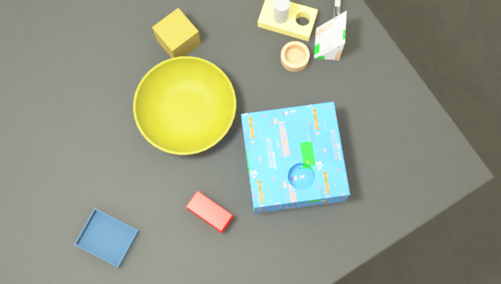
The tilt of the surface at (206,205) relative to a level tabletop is 0 deg.
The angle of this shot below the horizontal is 76 deg.
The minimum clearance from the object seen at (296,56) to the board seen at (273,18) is 1.2 centimetres.
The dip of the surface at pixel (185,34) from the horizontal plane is 0 deg.
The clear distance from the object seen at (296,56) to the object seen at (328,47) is 0.9 centimetres.
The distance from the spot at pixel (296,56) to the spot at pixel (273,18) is 6.4 centimetres.
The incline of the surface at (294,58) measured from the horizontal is 0 deg.
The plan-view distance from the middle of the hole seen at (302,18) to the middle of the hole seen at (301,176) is 23.3 centimetres.
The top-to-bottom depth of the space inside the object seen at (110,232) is 1.0 centimetres.
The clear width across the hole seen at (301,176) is 3.5 centimetres.
